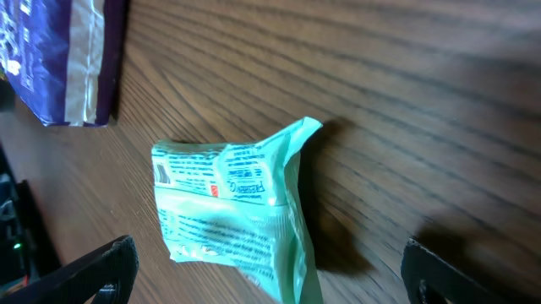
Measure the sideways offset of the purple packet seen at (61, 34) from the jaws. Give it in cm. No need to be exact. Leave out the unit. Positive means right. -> -14
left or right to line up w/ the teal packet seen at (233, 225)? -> left
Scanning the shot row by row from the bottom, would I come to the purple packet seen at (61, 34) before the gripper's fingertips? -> no
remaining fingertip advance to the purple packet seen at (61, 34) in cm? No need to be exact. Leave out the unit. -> 13
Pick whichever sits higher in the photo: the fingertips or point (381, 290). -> the fingertips
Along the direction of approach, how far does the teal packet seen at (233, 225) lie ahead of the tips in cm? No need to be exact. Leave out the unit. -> 2
